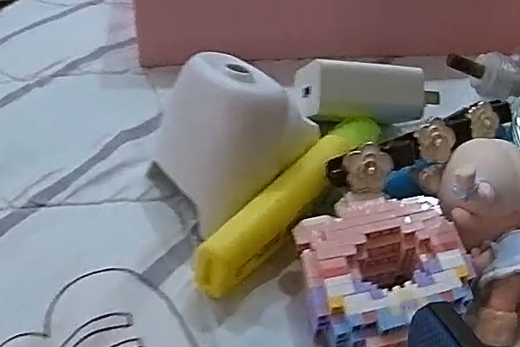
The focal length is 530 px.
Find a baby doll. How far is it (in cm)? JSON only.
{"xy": [515, 223], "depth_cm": 15.1}
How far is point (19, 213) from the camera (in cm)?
19.2
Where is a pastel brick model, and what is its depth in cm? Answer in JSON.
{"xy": [378, 284], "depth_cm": 14.3}
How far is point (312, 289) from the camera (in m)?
0.14
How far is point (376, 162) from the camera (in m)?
0.17
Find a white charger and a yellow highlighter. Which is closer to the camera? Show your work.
White charger: pixel (359, 91), depth ≈ 20.5 cm
Yellow highlighter: pixel (274, 197), depth ≈ 16.5 cm
Comparison: 16.5 < 20.5
Answer: yellow highlighter
